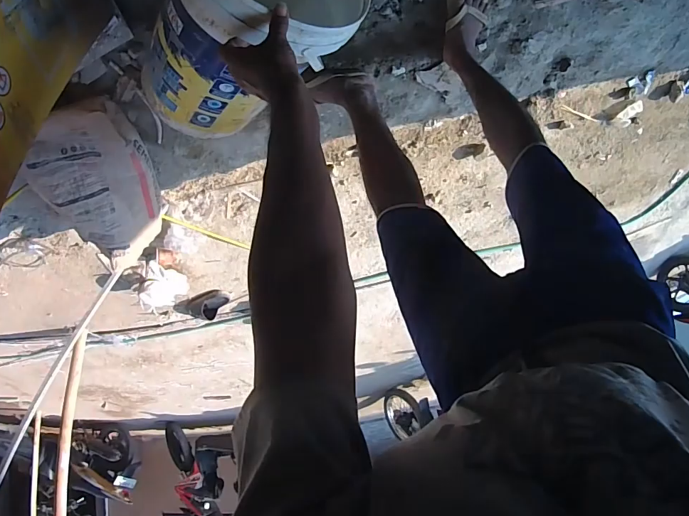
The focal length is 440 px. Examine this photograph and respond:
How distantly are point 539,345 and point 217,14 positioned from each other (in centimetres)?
60.7

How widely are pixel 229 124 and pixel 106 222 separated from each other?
630 millimetres

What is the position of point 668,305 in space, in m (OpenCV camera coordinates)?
(0.453, 0.088, 0.498)

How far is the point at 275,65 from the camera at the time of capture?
1.467 feet

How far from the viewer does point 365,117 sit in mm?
908

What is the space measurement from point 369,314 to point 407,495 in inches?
89.86

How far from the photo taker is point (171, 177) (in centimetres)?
124.2

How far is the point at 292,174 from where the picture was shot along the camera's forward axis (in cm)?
40.0

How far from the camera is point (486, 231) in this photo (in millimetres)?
1905

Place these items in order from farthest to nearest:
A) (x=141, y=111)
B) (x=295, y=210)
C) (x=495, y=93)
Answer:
1. (x=141, y=111)
2. (x=495, y=93)
3. (x=295, y=210)

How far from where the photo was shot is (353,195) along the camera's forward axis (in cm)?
164.3

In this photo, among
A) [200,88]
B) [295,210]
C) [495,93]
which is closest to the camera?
[295,210]

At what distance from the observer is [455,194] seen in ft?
5.429

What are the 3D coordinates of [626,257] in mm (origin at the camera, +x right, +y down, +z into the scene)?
(417, 13, 558)

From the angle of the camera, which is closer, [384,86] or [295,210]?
[295,210]

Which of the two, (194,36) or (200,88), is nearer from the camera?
(194,36)

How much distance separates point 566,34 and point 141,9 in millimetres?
1057

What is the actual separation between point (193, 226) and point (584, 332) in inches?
54.81

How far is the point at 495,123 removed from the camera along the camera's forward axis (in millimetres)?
827

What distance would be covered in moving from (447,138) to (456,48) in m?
0.535

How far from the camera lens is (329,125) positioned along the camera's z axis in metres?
1.194

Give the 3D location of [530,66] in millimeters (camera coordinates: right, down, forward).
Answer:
(513, -520, 1046)
